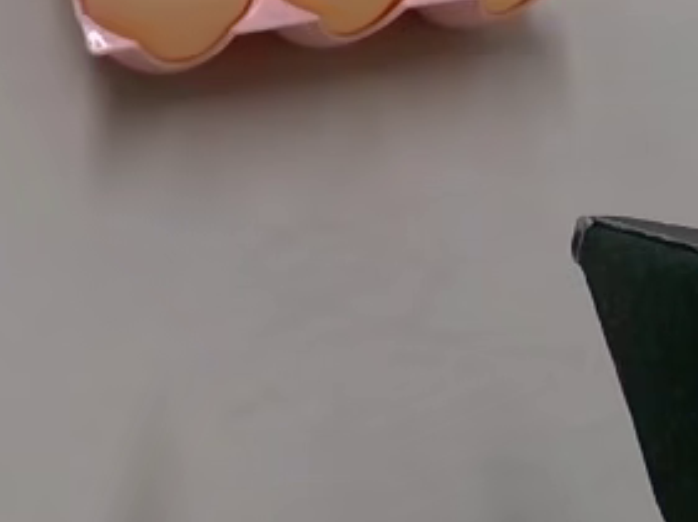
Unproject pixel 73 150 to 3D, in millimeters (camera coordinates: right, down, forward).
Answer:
(-66, -26, 228)

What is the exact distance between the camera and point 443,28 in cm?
27.7

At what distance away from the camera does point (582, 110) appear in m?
0.266

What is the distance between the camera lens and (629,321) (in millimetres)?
100

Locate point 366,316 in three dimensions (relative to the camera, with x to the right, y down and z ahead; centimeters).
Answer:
(0.3, 1.2, 21.7)

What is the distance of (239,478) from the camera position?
0.630 feet

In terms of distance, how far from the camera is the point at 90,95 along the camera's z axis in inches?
9.39

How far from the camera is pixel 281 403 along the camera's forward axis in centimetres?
20.2

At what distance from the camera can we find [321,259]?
0.224 meters

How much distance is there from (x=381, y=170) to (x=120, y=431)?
0.092 m

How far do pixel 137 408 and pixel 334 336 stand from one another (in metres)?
0.044

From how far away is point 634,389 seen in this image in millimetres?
99

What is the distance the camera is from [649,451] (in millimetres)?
97

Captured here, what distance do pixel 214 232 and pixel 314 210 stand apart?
2.4cm

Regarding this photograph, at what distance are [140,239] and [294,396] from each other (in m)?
0.050

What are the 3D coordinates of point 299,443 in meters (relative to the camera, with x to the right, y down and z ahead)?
(-0.010, 0.035, 0.198)

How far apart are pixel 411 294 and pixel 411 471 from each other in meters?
0.041
